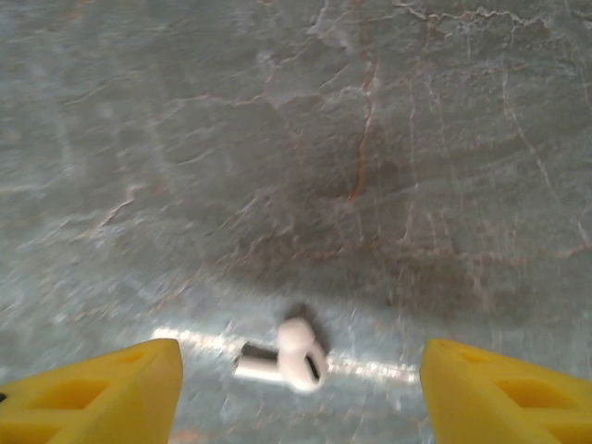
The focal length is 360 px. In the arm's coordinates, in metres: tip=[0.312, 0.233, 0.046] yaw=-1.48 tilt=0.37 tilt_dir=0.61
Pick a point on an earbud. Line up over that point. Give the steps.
Earbud: at (293, 356)
Spot straight below the gripper: (317, 311)
Error right in the picture ~ -0.006 m
Error up in the picture ~ -0.011 m
Picture right, in the arm's axes = (cos(yaw), sin(yaw)) = (cos(-1.48), sin(-1.48)) = (0.091, -0.996)
Picture up, in the arm's axes = (-sin(yaw), cos(yaw)) = (0.996, 0.091)
Move = error right * picture right + error up * picture up = -0.006 * (0.091, -0.996) + (-0.011) * (0.996, 0.091) = (-0.012, 0.005) m
New position = tip + move = (0.312, 0.233) + (-0.012, 0.005) = (0.300, 0.238) m
Length of the move = sqrt((-0.012)**2 + 0.005**2) = 0.013 m
Lined up to begin with (within 0.02 m)? 0.013 < 0.02, so yes
